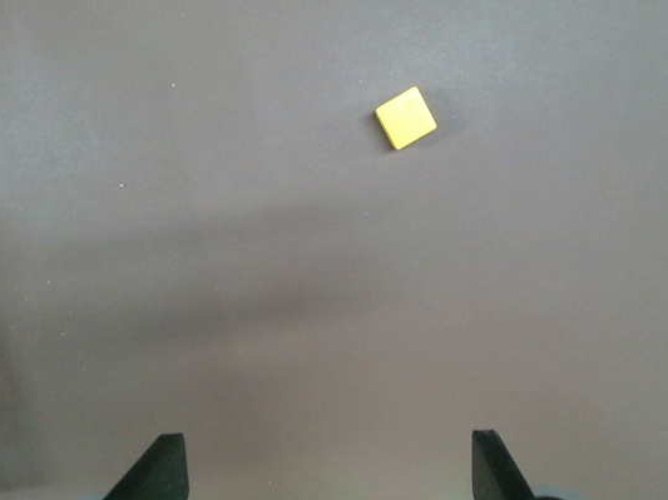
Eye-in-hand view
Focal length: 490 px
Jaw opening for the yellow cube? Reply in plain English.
Just about 5.1 cm.
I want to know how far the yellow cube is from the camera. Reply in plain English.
52.7 cm, roughly.
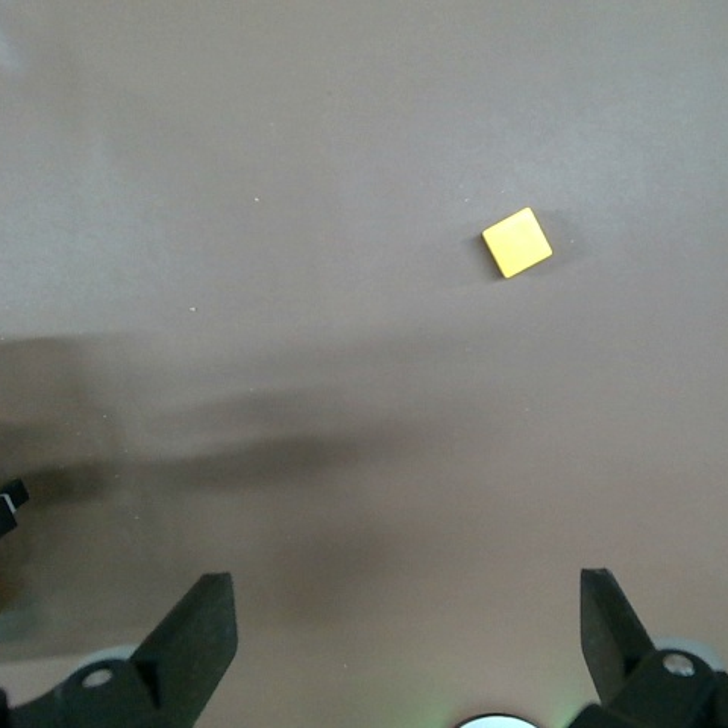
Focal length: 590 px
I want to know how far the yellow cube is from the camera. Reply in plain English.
55.8 cm, roughly.
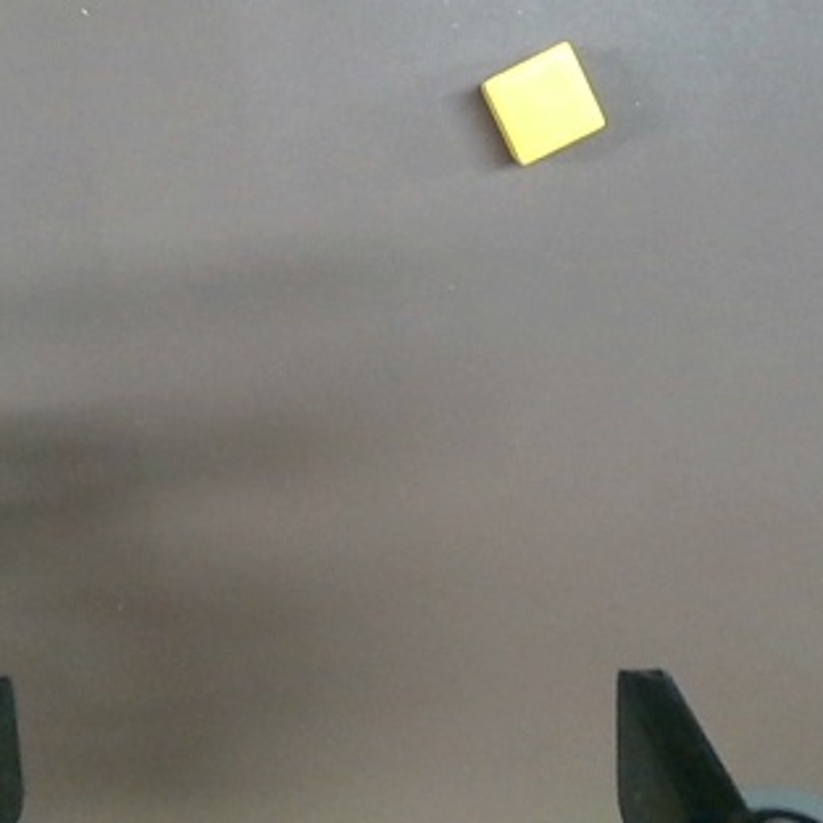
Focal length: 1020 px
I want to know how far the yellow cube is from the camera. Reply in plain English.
55.0 cm, roughly.
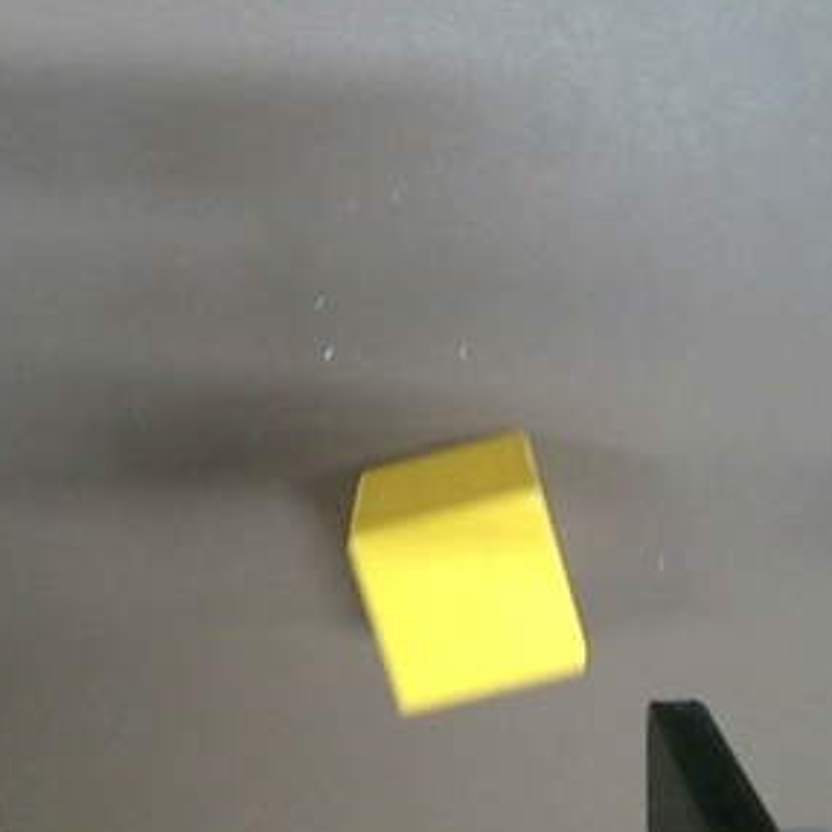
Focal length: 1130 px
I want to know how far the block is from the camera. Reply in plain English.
27.8 cm, roughly.
